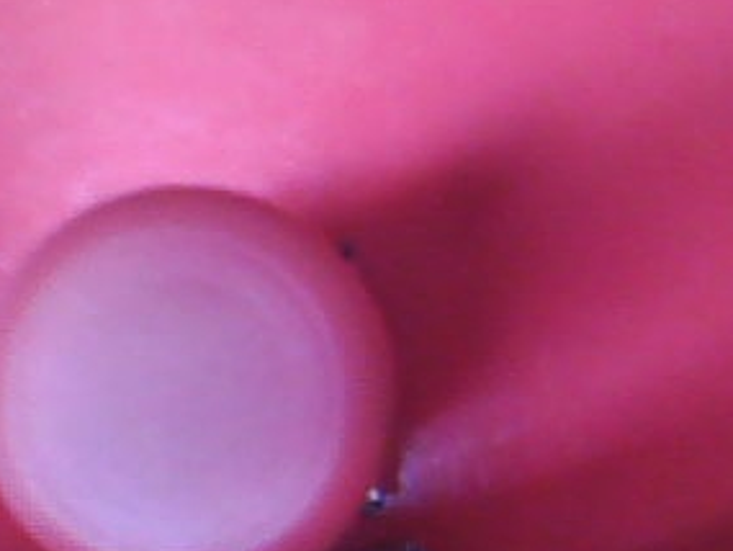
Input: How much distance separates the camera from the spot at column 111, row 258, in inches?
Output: 4.3
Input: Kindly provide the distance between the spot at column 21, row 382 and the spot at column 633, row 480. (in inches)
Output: 4.0
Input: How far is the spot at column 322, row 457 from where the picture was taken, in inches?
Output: 4.3
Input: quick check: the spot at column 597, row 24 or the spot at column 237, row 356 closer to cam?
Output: spot at column 237, row 356
